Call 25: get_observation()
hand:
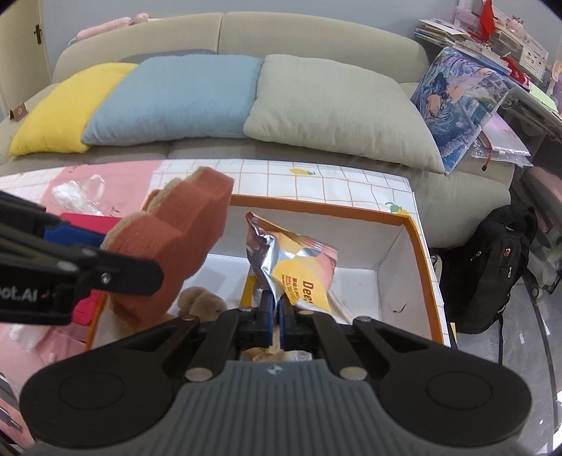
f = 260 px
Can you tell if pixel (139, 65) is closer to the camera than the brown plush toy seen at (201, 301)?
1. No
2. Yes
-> 1
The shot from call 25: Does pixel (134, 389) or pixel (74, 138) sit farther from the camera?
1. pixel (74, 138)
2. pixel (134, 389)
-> 1
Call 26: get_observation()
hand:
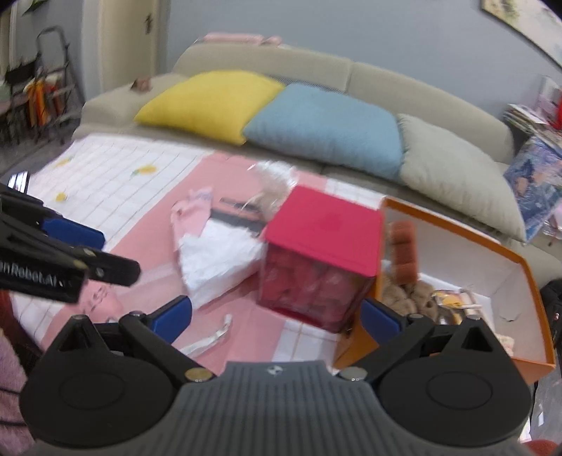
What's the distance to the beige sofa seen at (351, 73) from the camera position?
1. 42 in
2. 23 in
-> 1
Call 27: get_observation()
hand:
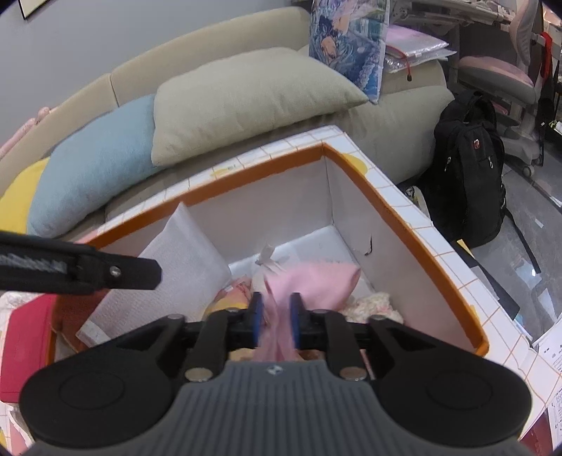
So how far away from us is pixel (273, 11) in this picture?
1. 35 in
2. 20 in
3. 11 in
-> 1
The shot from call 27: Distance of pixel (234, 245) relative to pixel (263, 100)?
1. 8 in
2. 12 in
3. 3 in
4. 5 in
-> 2
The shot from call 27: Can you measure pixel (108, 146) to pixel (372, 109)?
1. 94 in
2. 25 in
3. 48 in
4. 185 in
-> 2
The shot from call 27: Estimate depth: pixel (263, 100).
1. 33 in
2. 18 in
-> 2
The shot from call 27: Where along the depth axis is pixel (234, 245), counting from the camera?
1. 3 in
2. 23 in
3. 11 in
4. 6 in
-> 3
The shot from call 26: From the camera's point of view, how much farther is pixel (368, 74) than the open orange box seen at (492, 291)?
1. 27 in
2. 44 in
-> 1
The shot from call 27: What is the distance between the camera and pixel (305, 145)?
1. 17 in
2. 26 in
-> 1
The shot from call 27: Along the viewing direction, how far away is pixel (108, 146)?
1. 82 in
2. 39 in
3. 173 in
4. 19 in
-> 4
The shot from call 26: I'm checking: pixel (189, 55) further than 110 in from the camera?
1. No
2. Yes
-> 1
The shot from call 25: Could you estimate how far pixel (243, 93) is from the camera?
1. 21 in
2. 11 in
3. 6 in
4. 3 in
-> 1
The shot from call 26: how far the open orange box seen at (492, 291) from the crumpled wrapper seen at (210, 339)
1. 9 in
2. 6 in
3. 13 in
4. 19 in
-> 4
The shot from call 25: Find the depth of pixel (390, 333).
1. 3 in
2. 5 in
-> 1
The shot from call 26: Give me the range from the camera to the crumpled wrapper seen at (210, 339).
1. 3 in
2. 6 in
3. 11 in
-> 3
